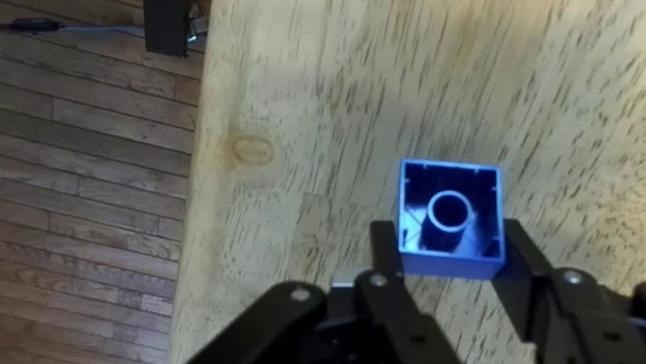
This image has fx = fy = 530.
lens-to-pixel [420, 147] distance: 19cm
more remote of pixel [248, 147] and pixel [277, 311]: Pixel [248, 147]
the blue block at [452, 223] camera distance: 16cm
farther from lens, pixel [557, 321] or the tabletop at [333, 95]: The tabletop at [333, 95]
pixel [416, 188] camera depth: 16cm
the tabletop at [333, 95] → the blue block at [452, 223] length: 6cm
